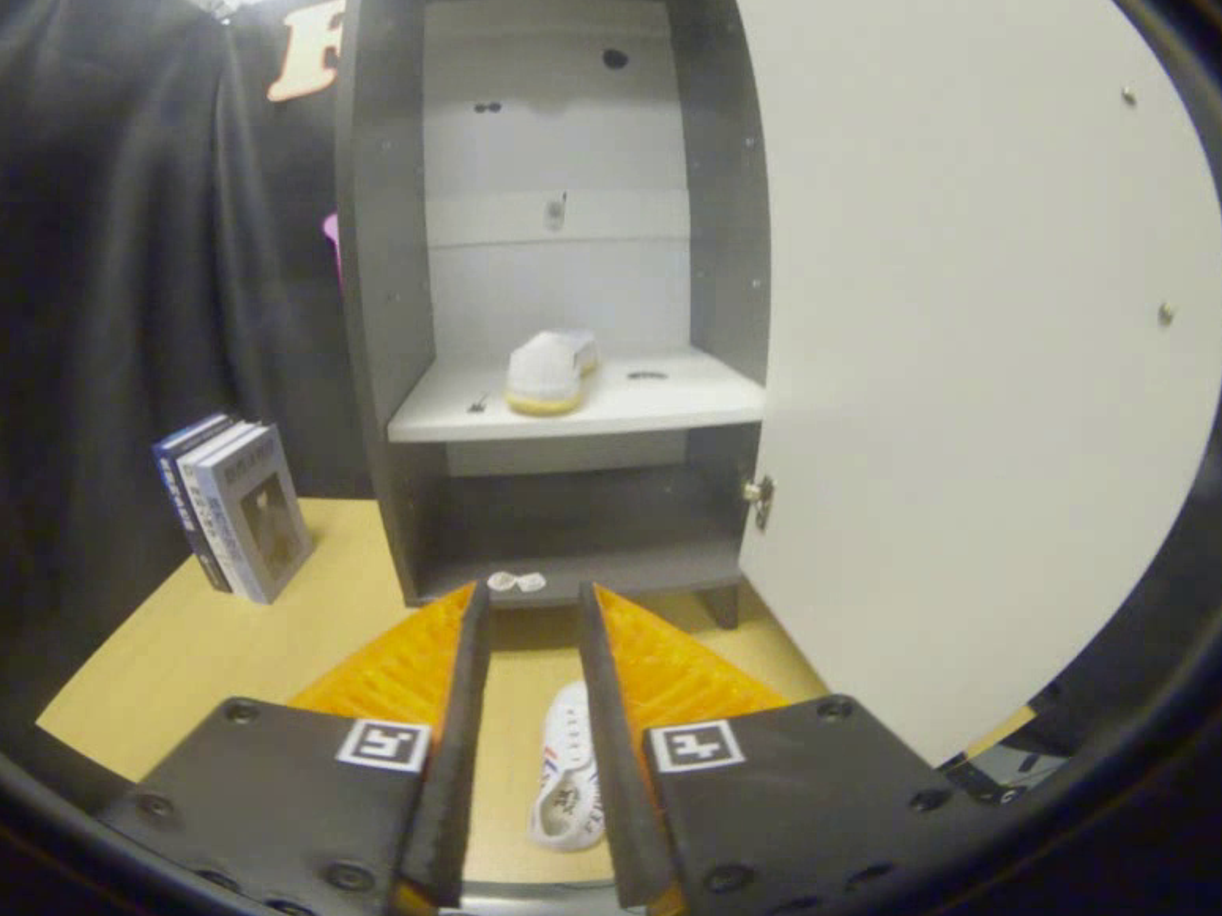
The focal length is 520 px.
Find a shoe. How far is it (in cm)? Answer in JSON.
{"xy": [557, 360], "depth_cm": 42.1}
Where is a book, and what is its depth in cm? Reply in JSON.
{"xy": [256, 525], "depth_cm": 59.2}
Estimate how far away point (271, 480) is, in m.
0.642
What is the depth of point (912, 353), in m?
0.246
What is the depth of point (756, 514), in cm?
45.3
